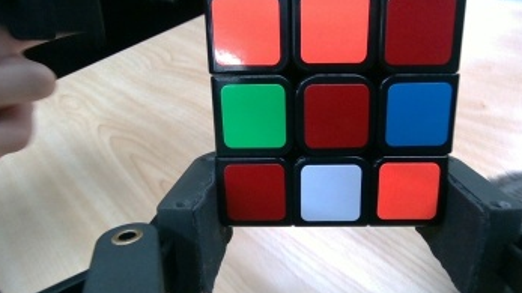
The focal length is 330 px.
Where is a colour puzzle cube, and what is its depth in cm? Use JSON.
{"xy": [334, 54], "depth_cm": 7.4}
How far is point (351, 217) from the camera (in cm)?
8.2
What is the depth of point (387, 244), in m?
0.194
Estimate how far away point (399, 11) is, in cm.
7.1
